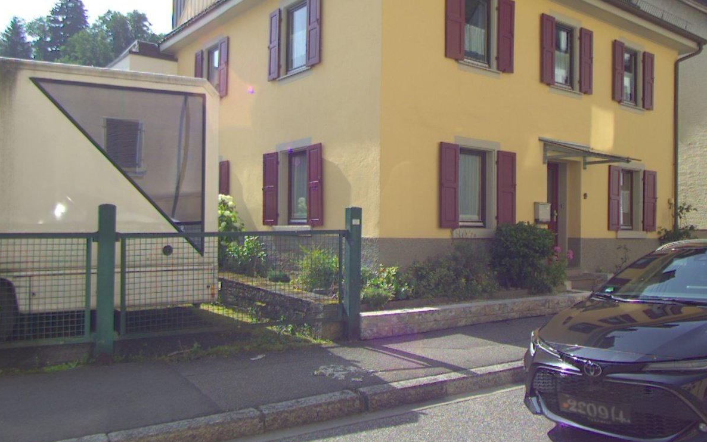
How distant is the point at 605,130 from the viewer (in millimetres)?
13059

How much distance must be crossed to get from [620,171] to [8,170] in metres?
12.9

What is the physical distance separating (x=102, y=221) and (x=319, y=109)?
496 centimetres

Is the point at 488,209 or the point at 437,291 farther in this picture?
the point at 488,209

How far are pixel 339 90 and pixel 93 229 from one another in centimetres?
492

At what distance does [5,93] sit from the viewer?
6.35 meters

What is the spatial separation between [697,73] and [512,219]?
10986 millimetres

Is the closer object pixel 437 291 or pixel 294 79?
pixel 437 291

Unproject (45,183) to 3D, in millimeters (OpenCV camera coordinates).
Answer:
(-3550, -416, 6618)

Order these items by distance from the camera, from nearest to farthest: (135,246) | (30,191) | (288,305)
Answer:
1. (30,191)
2. (135,246)
3. (288,305)

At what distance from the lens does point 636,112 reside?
1394 cm

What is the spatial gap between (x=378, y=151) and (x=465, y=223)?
7.20ft

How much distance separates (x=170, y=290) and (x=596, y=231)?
938cm

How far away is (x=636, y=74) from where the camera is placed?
45.7 ft

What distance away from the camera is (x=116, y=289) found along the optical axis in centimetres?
610

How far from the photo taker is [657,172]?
14.6m

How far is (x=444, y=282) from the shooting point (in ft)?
30.4

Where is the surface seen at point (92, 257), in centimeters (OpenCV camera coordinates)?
(-266, 36, 588)

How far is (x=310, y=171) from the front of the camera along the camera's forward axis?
401 inches

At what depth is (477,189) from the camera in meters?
10.7

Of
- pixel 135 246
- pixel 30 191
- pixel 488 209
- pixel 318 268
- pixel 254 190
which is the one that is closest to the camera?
pixel 30 191

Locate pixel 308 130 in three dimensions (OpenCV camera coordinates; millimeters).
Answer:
(-794, -1532, 10248)

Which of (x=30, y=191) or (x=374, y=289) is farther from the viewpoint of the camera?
(x=374, y=289)
